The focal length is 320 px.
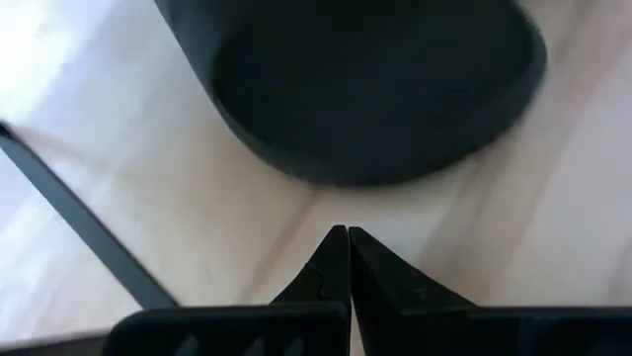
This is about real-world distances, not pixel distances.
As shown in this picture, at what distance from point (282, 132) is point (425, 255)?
69mm

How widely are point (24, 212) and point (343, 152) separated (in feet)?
0.589

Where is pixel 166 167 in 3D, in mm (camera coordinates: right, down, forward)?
(-73, -7, 153)

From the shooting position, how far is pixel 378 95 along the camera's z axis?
0.383 ft

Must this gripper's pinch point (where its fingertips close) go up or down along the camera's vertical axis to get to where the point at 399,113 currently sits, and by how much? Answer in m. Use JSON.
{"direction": "up", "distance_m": 0.043}

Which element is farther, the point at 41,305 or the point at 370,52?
the point at 41,305

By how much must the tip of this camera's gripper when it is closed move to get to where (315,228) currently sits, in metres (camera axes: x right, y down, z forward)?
(-0.011, -0.001, 0.013)

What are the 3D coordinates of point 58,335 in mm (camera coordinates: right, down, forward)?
(-116, 68, 141)

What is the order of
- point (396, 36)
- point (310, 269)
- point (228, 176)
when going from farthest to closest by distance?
1. point (228, 176)
2. point (396, 36)
3. point (310, 269)

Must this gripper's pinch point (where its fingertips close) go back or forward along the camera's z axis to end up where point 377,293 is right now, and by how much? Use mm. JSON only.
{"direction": "back", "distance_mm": 39}

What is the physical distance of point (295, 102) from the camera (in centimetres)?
12.6

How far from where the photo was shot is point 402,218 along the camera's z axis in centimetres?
11.3

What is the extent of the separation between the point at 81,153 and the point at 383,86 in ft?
0.539

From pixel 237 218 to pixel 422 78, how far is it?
0.090 meters

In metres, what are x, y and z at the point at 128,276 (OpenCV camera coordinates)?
(-0.084, 0.042, 0.140)

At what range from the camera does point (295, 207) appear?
0.418 ft

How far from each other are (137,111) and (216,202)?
7.7 cm

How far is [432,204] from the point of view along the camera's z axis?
4.40 inches

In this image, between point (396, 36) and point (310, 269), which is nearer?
point (310, 269)

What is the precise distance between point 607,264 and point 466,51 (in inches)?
3.11

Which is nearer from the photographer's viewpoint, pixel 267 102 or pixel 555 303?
pixel 555 303

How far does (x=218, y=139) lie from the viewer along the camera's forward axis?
0.149m

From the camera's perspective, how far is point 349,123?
0.117 meters

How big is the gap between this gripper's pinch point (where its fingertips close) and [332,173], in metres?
0.024

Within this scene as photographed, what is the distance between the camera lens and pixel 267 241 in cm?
12.6

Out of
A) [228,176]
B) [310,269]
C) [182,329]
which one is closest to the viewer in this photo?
[182,329]

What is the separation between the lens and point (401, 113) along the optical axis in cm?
11.3
